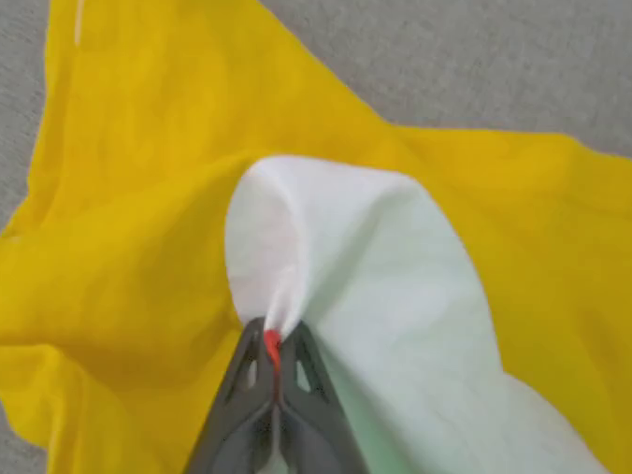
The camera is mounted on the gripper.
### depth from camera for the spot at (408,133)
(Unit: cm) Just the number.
14.3

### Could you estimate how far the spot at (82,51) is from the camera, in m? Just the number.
0.121

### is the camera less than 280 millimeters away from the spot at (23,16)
yes

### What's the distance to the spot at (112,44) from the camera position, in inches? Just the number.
4.7

